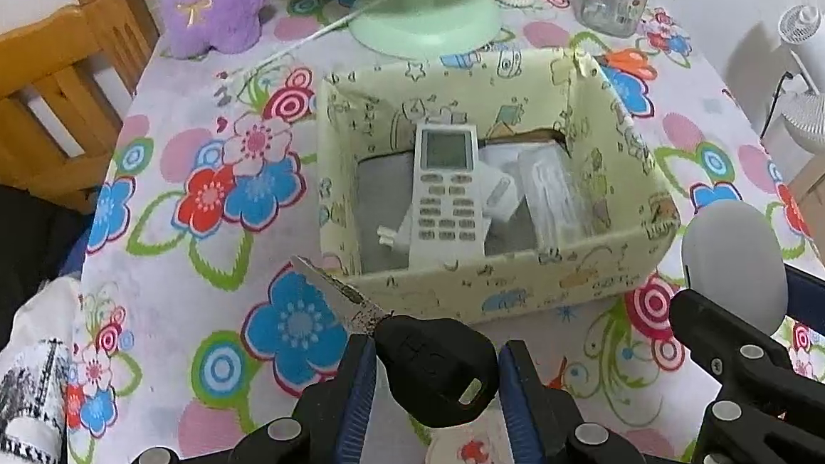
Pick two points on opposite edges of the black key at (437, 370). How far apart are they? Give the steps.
Physical size ≈ 3.3 cm
Opposite edges: (432, 319), (444, 428)
Apparent size = sqrt((444 - 432)^2 + (428 - 319)^2) = 110 px
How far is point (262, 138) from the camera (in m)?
0.37
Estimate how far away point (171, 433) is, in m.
0.25
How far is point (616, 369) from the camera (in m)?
0.28
